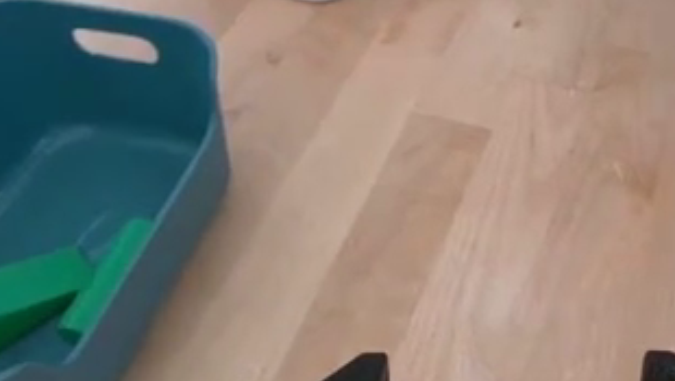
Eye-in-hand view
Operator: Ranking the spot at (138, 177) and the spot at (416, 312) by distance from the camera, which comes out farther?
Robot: The spot at (138, 177).
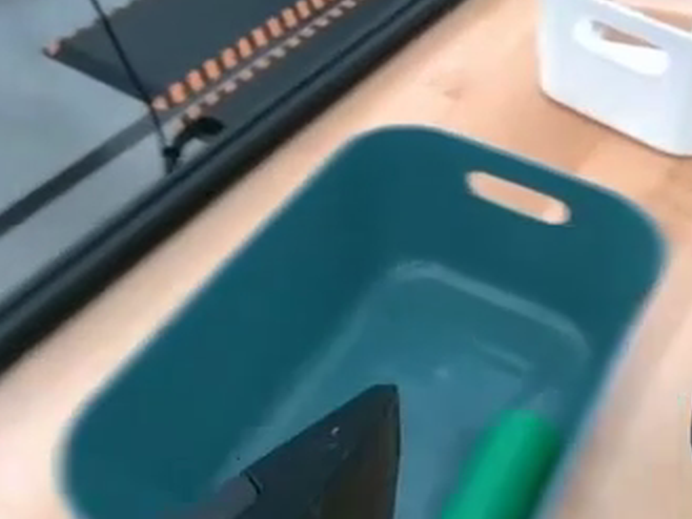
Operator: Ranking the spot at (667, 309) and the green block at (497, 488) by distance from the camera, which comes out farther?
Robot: The spot at (667, 309).
